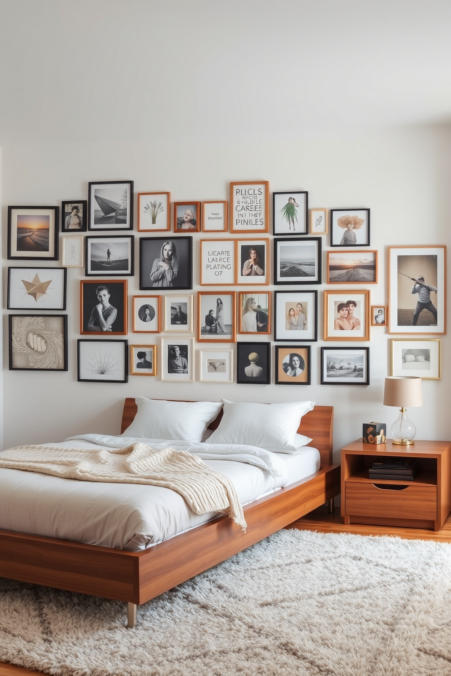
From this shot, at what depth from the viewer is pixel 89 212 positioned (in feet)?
16.5

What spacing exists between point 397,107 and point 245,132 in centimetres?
113

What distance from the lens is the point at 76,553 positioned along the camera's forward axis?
8.37 ft

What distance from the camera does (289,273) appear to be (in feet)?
15.5

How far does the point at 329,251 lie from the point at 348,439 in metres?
1.38

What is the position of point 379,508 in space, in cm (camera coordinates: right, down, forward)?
(98, 108, 405)

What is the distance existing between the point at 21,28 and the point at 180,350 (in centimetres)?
246

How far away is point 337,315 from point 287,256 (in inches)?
22.3

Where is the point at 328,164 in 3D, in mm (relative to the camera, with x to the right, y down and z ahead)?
(753, -1273, 4691)

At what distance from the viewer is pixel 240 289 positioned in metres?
4.82

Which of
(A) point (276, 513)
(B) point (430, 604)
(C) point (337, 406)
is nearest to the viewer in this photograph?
(B) point (430, 604)

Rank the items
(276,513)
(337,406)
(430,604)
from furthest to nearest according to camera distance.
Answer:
1. (337,406)
2. (276,513)
3. (430,604)

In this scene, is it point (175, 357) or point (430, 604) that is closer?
point (430, 604)

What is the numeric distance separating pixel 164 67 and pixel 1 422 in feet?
10.2

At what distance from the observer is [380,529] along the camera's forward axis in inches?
158

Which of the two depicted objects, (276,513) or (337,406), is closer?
(276,513)

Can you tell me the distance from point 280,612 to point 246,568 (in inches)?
23.2

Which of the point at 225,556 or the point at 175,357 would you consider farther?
the point at 175,357

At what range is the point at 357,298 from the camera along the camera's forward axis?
182 inches

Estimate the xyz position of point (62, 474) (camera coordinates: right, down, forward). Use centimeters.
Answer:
(-76, 64, 298)

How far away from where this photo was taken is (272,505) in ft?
11.3

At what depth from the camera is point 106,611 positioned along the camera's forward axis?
8.63 ft

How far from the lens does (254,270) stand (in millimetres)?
4781
